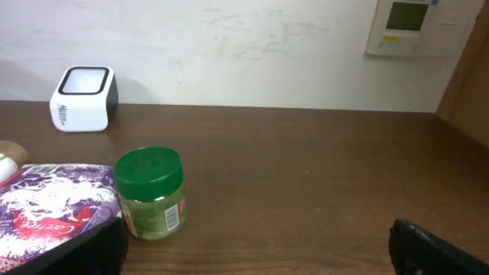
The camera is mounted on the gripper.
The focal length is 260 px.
the purple-and-white packet at (58,197) lateral displacement from the fingertips (cm; use signs: + is right) ... -19.1
the green-capped jar at (147,168) sideways distance from gripper (cm; use signs: + is right) ... -11.0
the green-capped jar at (147,168) forward offset from the jaw tips along the gripper's pointing direction (cm) ... 15.3
